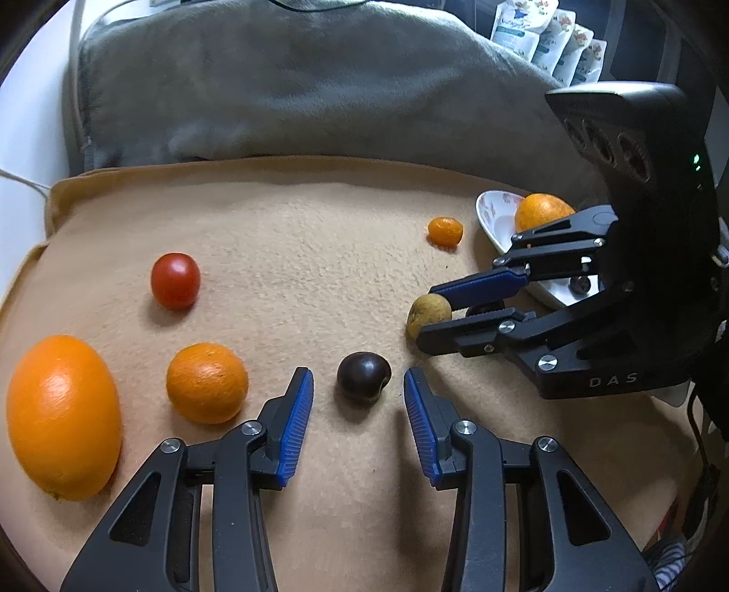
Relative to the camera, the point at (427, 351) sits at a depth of 14.0 cm.
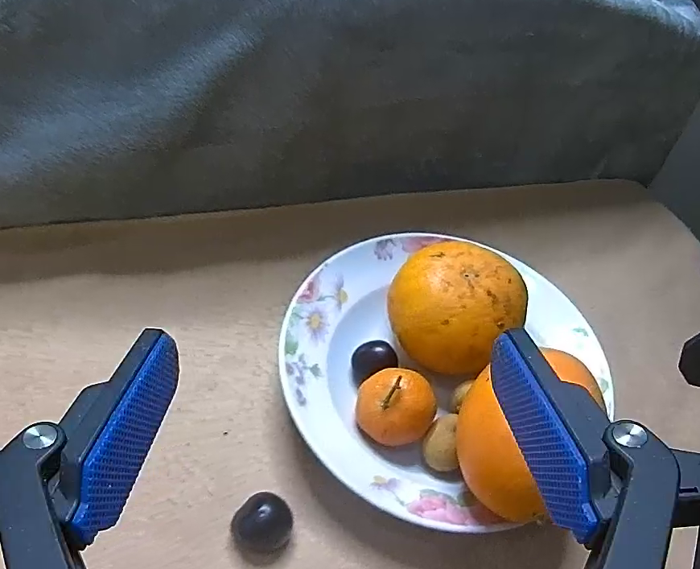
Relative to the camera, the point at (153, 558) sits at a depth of 17.4 cm.
